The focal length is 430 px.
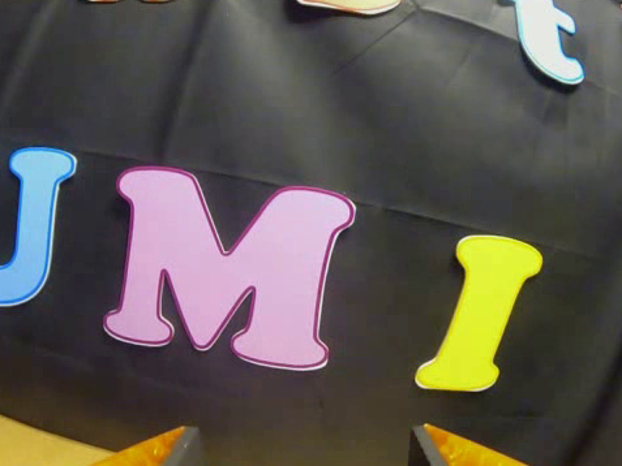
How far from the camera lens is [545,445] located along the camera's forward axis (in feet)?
1.78

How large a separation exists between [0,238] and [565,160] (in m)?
0.77

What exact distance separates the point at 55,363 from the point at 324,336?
382 mm

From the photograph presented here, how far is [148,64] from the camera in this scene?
1.404 feet

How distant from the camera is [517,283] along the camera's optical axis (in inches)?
19.32

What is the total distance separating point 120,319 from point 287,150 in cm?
31.1

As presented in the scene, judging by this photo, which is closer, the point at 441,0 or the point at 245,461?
the point at 441,0

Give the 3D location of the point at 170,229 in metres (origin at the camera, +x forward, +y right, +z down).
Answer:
(0.460, -0.161, -0.005)

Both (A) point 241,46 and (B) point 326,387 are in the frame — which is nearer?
(A) point 241,46

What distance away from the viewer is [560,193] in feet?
1.60

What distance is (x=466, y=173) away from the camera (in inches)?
18.58

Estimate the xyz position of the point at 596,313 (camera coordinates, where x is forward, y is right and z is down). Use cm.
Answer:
(51.7, 43.3, 13.1)

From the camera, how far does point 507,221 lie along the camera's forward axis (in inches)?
19.00

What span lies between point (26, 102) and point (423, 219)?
0.53 meters

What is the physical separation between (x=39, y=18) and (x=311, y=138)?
0.43m

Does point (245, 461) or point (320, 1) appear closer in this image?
point (320, 1)

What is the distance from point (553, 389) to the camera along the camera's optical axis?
52.6 cm

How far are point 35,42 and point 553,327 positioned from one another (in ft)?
2.77

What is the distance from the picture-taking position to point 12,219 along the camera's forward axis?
44.9 cm

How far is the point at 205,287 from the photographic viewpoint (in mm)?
473

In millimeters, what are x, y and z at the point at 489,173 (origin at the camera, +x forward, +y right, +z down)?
(473, 217, -84)
